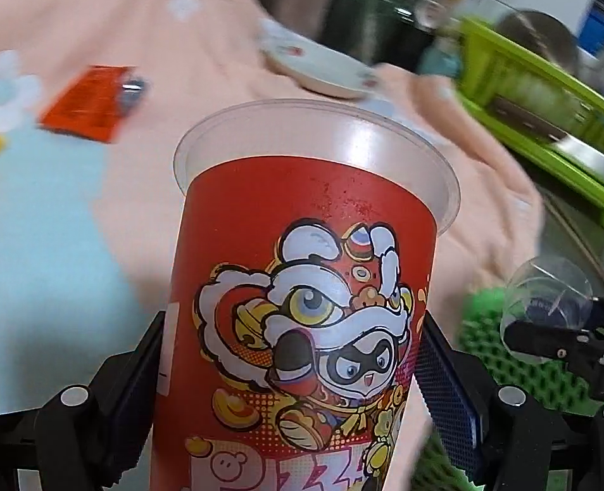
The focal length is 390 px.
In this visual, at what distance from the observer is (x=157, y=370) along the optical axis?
0.300 ft

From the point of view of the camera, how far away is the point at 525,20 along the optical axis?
47.9 centimetres

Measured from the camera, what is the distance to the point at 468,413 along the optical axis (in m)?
0.073

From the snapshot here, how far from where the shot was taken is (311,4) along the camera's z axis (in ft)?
1.972

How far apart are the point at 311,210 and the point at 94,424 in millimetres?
66

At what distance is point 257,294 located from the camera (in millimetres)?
77

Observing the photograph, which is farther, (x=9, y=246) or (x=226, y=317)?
(x=9, y=246)

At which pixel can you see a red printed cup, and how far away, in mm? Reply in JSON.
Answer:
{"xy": [296, 308], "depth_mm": 76}

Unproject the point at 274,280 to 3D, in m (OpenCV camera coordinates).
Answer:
(-0.005, 0.007, 0.078)

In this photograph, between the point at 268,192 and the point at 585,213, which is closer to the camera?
the point at 268,192

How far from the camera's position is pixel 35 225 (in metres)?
0.238

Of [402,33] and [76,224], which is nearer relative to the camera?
[76,224]

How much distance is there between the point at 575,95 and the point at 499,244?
0.902 ft

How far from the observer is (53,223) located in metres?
0.244

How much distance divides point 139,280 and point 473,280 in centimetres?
27.3

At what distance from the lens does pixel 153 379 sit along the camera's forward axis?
89 mm

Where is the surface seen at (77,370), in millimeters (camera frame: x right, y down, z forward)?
(-123, 71, 183)

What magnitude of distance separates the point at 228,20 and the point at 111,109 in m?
0.230
